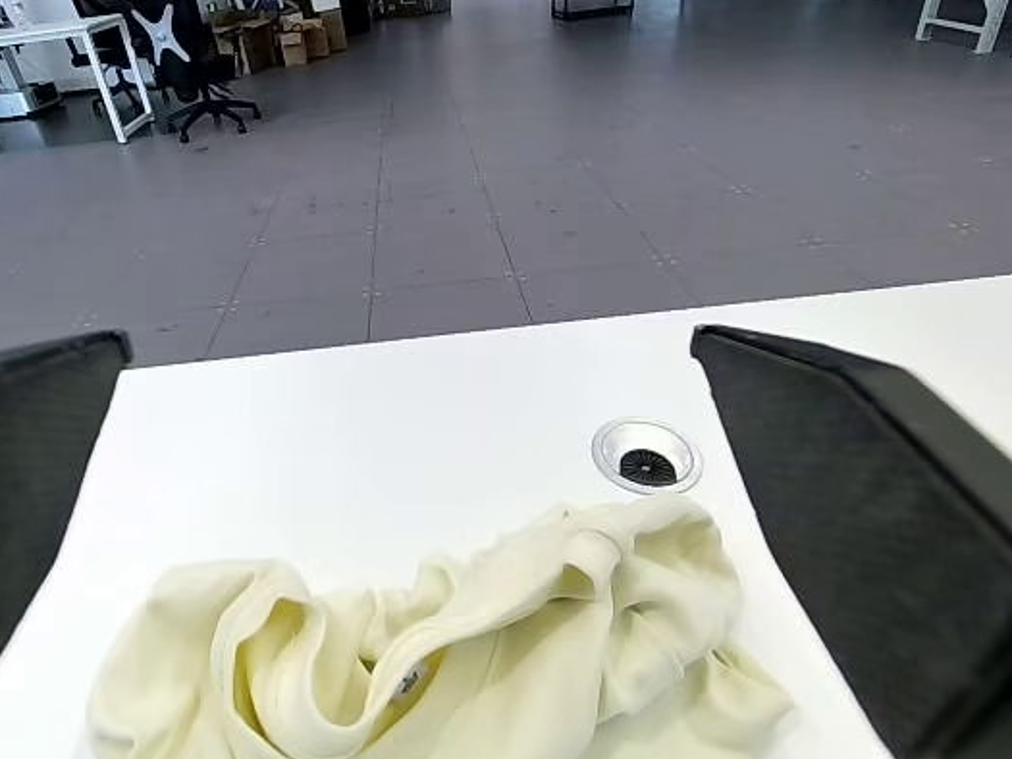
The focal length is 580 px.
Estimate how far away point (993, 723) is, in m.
0.045
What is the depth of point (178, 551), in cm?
33.9
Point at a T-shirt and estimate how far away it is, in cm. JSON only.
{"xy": [455, 657], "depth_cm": 26.6}
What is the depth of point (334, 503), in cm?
35.8
